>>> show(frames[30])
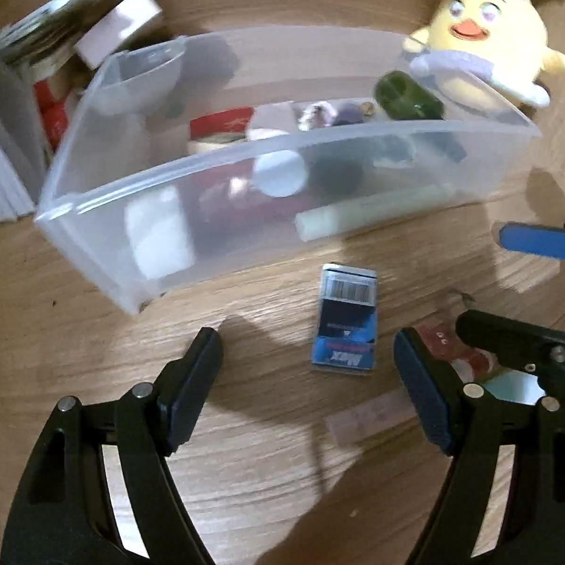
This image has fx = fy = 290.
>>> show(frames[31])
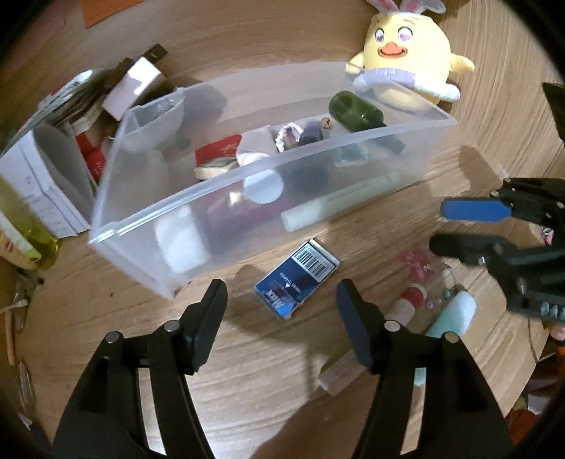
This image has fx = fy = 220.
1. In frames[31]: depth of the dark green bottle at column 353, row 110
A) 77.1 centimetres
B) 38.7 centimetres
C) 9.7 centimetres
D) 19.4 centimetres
D)
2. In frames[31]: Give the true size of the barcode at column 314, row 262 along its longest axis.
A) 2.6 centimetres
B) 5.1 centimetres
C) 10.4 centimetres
A)
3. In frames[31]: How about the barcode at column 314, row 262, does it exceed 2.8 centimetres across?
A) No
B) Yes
A)
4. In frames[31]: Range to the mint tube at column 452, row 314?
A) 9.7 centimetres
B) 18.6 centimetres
A)
